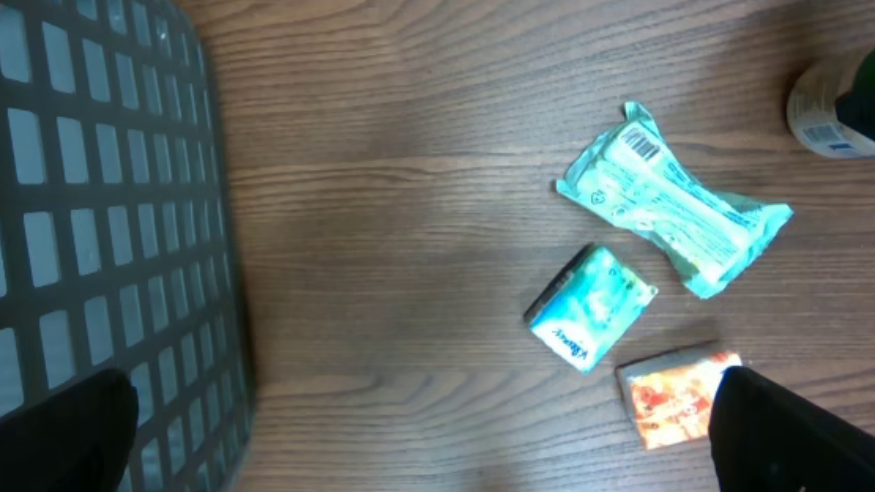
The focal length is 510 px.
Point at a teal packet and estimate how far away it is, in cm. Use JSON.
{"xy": [713, 229], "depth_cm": 31.9}
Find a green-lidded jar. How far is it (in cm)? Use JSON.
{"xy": [850, 98], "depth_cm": 27.0}
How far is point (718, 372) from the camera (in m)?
0.331
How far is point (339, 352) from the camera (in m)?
0.392
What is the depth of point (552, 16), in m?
0.356
